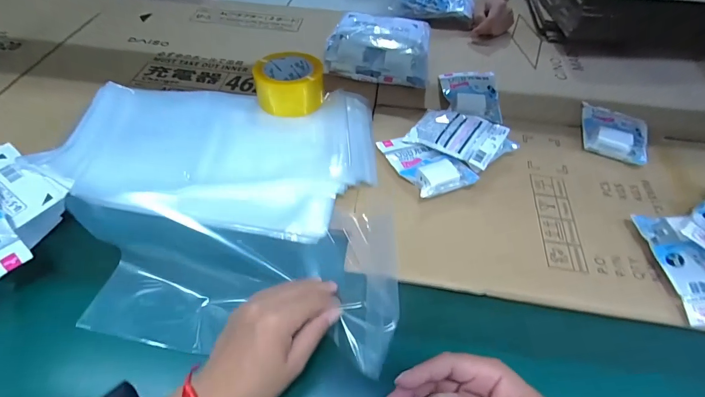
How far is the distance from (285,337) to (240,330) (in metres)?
0.04

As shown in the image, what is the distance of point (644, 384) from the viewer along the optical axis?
490 mm

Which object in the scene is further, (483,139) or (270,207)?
(483,139)

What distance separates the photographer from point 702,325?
1.233 ft

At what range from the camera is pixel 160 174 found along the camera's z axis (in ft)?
1.48

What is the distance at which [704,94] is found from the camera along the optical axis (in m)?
0.65

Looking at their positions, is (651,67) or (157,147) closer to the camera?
(157,147)

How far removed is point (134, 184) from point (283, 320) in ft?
0.96

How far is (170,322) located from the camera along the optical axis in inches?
15.25

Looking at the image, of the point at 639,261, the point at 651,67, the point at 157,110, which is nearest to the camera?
the point at 639,261

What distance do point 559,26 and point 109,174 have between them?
0.84m

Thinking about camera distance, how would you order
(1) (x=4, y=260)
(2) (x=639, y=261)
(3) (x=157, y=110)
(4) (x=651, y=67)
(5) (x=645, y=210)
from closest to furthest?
1. (1) (x=4, y=260)
2. (2) (x=639, y=261)
3. (5) (x=645, y=210)
4. (3) (x=157, y=110)
5. (4) (x=651, y=67)

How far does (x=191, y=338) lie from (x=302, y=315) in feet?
0.55

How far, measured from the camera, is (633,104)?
600 mm

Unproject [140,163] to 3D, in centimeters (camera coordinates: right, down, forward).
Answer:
(-28.8, -4.7, 47.3)

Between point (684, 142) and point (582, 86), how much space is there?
0.18 m

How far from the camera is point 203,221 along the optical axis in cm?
41.6

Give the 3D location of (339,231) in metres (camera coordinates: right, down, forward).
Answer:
(-0.017, 0.040, 0.436)

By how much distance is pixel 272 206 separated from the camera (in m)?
0.46

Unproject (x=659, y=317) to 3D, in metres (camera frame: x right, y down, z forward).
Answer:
(0.344, 0.133, 0.393)

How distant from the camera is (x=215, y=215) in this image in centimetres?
43.0

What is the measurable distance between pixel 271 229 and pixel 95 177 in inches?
9.45
